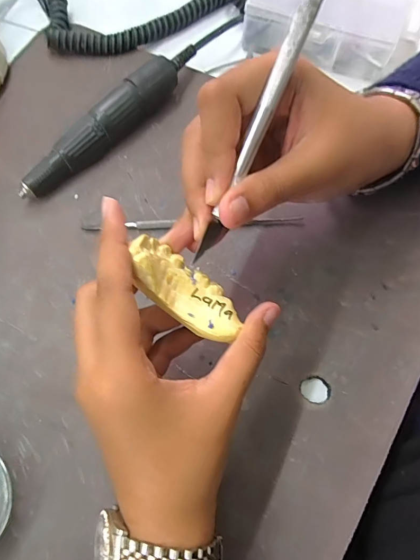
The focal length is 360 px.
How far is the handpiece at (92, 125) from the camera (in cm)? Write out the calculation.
Opposite edges: (25, 197), (175, 65)
Actual span ~ 15.0 cm
Span in the image = sqrt((175 - 25)**2 + (197 - 65)**2) = 200 px
Distance from the camera = focal length * actual span / span in the image = 360 * 15.0 / 200 = 27.0 cm
